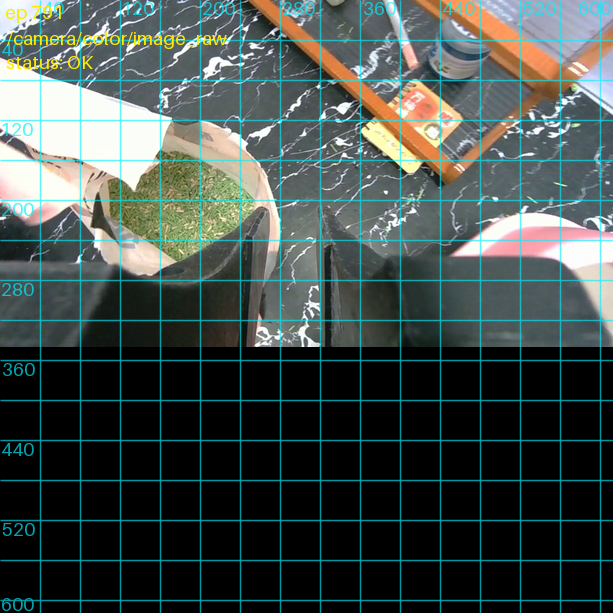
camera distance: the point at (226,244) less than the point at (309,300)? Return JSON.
{"estimate": true}
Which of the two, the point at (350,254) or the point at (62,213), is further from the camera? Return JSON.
{"estimate": "point at (62,213)"}
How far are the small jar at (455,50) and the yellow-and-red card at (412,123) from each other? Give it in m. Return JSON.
{"estimate_m": 0.091}
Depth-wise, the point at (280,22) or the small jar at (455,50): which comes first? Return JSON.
{"estimate": "small jar at (455,50)"}
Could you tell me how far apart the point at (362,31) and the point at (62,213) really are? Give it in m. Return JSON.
{"estimate_m": 0.453}
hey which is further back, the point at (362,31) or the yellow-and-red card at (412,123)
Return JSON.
{"estimate": "point at (362,31)"}
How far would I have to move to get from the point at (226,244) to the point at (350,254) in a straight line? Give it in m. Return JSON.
{"estimate_m": 0.038}
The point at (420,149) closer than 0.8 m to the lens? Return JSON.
{"estimate": true}
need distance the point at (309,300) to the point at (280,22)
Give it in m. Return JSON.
{"estimate_m": 0.357}
